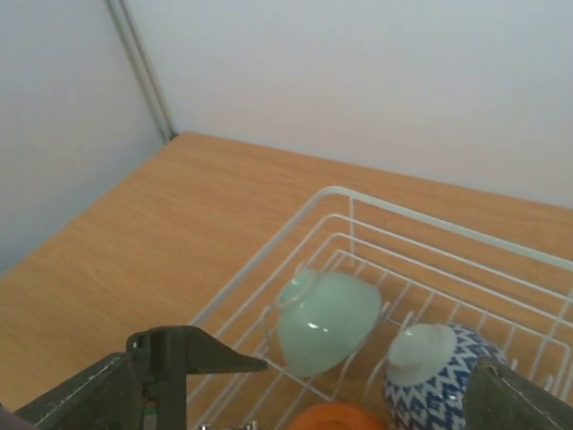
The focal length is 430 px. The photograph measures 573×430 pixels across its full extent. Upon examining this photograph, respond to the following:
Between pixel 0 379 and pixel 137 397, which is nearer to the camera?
pixel 137 397

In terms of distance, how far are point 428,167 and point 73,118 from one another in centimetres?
61.9

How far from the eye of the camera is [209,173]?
2.570 ft

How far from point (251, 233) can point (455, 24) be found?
38.4cm

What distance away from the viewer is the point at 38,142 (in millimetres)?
735

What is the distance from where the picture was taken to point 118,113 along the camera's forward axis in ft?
2.795

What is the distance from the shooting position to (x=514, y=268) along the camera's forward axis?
51.2cm

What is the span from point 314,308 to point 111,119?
0.638 metres

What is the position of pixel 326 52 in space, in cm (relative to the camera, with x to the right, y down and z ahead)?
(5.8, -23.3, 62.1)

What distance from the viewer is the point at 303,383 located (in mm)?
445

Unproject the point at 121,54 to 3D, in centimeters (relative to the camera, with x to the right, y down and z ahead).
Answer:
(-31.2, -30.3, 82.6)

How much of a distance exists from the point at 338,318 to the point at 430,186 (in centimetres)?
34.9

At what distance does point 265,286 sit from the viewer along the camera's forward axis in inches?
21.61

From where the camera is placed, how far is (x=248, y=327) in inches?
20.38

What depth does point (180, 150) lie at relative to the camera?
0.863 metres

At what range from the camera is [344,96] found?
2.145 ft

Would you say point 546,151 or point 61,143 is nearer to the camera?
point 546,151

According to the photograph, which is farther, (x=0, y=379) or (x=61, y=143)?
(x=61, y=143)

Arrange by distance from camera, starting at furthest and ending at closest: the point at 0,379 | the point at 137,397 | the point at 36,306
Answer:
the point at 36,306 → the point at 0,379 → the point at 137,397

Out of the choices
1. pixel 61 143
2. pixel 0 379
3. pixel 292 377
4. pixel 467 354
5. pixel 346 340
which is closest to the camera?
pixel 467 354

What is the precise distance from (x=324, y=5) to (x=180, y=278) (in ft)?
1.371

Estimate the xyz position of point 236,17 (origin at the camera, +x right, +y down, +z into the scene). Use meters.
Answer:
(-0.075, -0.301, 0.663)

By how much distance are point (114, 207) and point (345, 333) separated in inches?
20.73
